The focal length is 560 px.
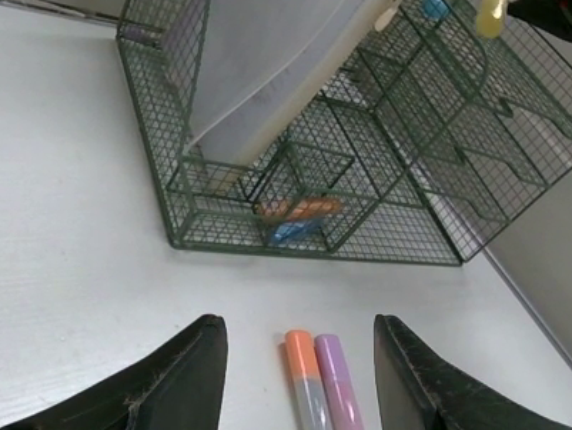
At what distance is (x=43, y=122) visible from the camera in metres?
0.501

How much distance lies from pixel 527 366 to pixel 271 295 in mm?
340

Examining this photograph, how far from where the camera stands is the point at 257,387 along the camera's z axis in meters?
0.419

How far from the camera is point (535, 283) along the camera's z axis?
77.9cm

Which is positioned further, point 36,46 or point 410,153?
point 410,153

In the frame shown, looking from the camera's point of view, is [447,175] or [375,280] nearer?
[375,280]

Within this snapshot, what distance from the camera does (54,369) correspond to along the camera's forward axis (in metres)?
0.354

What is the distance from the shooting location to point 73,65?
1.897ft

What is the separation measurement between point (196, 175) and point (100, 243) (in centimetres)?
11.5

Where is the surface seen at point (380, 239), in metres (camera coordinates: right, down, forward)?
(0.110, 0.029, 0.644)

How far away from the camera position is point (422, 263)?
657mm

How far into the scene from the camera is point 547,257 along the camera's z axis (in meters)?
0.767

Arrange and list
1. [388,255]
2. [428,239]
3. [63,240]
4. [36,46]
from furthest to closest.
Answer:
1. [428,239]
2. [388,255]
3. [36,46]
4. [63,240]

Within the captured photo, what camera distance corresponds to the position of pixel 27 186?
44.4 centimetres

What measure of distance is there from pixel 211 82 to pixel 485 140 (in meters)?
0.431

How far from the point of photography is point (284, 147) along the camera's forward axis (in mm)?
506

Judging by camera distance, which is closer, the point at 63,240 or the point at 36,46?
the point at 63,240

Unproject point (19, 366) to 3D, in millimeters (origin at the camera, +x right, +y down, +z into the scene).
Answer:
(-163, 93, 344)

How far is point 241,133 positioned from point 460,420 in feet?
1.460

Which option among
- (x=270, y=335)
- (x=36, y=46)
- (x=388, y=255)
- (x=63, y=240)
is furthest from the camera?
(x=388, y=255)

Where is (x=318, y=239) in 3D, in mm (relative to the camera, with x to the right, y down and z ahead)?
(35, 26, 582)

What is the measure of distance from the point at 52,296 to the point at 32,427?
33.9cm

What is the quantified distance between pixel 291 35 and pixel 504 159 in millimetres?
429
